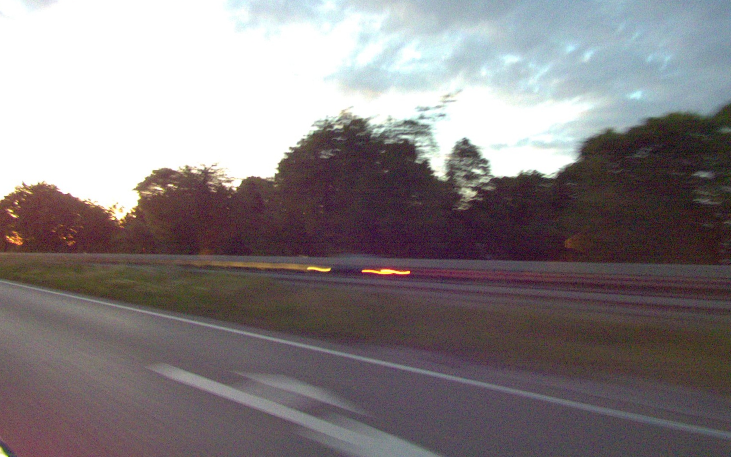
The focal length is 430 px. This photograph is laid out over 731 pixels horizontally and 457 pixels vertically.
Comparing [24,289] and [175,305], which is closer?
[175,305]

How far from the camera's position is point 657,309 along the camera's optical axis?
6.82m

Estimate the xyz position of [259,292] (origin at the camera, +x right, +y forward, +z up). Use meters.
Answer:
(-2.67, 10.69, -1.56)

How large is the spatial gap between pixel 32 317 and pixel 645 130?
36916 mm

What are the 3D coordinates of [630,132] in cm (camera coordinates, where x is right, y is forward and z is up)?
(1971, 3345, 695)

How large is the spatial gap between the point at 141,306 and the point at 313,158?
15794 mm

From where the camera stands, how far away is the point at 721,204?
26.8 metres

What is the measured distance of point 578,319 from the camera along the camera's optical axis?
7018 millimetres

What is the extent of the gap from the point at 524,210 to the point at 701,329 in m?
30.4

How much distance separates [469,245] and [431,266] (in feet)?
73.4

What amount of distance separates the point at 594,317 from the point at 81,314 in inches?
395

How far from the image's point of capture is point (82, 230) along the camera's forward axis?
52.0 m

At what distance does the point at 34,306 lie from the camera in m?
10.6

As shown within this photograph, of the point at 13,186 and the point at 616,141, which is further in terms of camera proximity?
the point at 13,186

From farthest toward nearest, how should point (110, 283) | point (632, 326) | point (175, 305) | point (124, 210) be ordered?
1. point (124, 210)
2. point (110, 283)
3. point (175, 305)
4. point (632, 326)

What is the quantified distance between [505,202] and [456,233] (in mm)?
8754

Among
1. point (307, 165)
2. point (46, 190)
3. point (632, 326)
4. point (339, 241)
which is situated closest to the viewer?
point (632, 326)

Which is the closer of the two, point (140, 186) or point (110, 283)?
point (110, 283)

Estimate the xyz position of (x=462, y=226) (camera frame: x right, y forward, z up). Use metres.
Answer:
(6.85, 30.91, 0.12)

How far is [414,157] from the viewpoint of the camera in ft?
83.6

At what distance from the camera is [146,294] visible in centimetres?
1136

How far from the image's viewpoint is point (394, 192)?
22.7 meters

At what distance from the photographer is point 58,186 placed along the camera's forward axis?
7228 cm
